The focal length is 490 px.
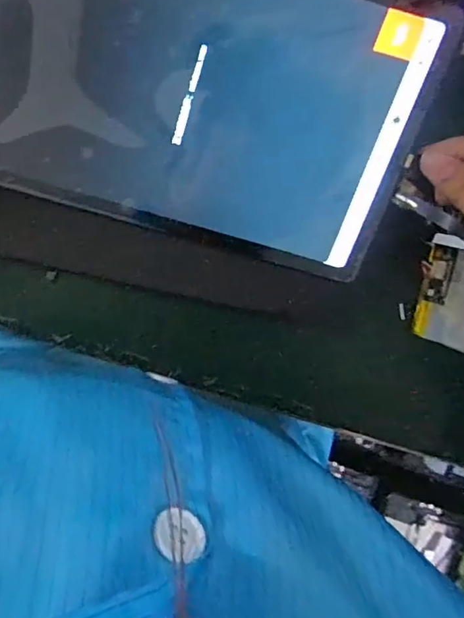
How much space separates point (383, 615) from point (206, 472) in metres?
0.080

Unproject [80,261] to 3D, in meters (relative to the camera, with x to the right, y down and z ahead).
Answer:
(-0.094, -0.029, 0.297)

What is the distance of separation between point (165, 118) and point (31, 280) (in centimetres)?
13.2

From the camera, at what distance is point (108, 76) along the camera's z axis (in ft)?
0.780

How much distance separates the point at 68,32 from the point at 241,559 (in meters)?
0.248

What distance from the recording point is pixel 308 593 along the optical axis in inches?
8.18

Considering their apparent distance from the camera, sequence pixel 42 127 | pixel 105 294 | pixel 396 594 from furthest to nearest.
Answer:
pixel 105 294 → pixel 42 127 → pixel 396 594

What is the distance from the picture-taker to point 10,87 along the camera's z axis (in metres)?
0.237

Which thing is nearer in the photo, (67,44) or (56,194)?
(67,44)

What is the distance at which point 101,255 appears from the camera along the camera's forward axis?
0.971 ft

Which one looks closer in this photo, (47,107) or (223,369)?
(47,107)

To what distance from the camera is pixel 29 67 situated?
0.764 ft

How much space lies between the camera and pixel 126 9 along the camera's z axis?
22.3cm

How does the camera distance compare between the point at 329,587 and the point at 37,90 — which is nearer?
the point at 329,587

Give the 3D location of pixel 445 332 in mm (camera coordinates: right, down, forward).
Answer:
(130, 12, 331)

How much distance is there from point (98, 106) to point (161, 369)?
16.2 centimetres

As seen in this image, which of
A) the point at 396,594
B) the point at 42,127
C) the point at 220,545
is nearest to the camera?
the point at 220,545

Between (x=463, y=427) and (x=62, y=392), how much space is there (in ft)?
0.793

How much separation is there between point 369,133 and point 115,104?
0.136 meters

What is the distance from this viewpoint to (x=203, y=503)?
0.214 metres

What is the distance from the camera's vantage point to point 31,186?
264 mm

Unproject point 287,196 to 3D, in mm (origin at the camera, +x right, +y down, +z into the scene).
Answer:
(31, -64, 280)

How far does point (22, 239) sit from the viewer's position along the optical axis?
0.952 feet
